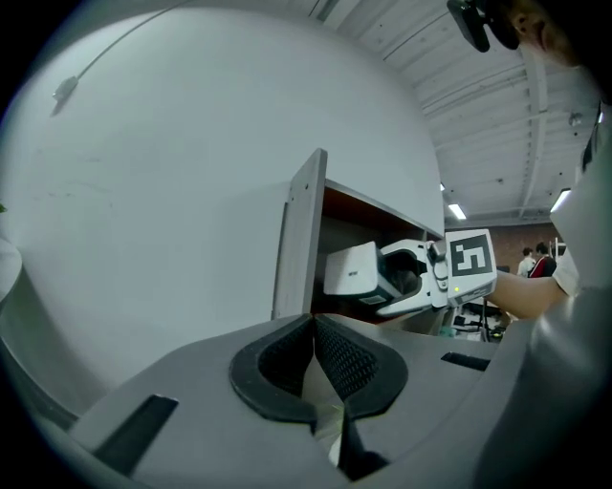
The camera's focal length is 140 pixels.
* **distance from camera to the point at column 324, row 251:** 33 cm
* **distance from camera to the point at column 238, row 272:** 26 cm
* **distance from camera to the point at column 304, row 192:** 20 cm
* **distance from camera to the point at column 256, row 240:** 28 cm
